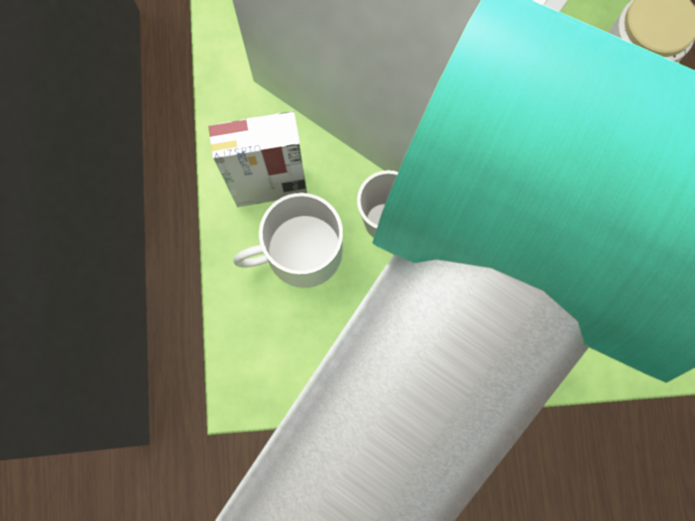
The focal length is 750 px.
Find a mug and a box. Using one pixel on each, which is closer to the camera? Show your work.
Mug: at (298, 240), depth ≈ 90.3 cm
Box: at (259, 158), depth ≈ 76.9 cm
Comparison: 76.9 < 90.3
Answer: box
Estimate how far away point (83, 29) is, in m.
1.29
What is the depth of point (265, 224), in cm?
83.4
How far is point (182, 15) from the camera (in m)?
1.72
